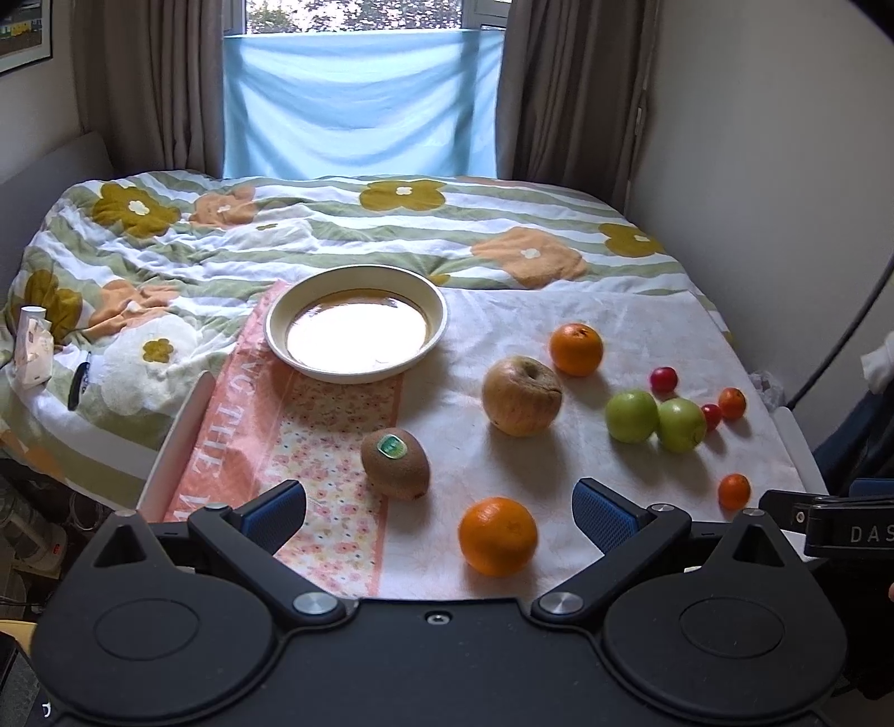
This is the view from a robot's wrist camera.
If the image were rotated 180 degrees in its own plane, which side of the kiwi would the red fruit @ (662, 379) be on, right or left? left
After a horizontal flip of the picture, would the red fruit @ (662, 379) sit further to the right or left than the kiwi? left
